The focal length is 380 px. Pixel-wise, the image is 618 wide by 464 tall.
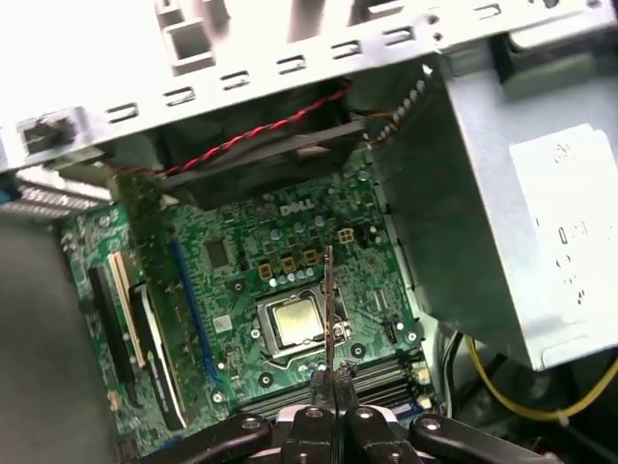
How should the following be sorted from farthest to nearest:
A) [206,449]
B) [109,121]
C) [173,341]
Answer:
[173,341] → [109,121] → [206,449]

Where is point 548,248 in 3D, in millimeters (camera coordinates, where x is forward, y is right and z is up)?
(162, 103, -5)

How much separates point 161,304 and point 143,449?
0.454 ft

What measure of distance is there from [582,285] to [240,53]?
0.286 metres

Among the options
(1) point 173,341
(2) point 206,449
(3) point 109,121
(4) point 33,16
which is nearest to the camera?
(2) point 206,449

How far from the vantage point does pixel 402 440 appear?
0.311ft

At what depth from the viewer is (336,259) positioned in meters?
0.302

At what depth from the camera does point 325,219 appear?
302 millimetres

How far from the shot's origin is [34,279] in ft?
0.843

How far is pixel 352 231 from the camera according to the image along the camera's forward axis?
0.302 m

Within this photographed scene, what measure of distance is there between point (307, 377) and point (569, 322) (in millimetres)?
191

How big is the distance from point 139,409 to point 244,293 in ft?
0.392

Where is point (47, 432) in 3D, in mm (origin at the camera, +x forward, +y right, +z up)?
(229, -158, -118)

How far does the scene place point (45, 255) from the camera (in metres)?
0.275

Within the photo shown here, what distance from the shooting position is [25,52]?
0.312 meters

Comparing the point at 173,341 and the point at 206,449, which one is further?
the point at 173,341

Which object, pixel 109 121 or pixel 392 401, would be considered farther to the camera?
pixel 392 401

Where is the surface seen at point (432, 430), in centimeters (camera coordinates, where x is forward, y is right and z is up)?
(10.1, 3.3, -5.2)

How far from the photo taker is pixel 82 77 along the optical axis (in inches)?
12.31

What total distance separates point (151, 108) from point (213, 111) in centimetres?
2.3

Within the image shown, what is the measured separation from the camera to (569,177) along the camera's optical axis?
0.163m

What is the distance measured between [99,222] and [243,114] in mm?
198

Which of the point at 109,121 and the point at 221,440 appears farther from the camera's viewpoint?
the point at 109,121
